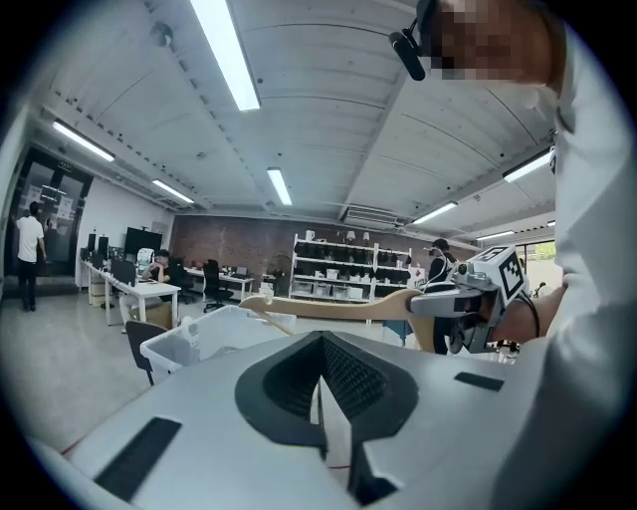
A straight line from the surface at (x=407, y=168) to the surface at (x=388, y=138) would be 0.7 m long.
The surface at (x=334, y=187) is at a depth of 3.0 m.
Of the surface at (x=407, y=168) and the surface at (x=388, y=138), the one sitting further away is the surface at (x=407, y=168).
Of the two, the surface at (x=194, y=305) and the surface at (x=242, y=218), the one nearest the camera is the surface at (x=194, y=305).
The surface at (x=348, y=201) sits 3.0 m from the camera.
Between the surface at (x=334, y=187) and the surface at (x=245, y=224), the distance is 2.8 m.
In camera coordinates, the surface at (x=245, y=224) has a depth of 4.1 m.
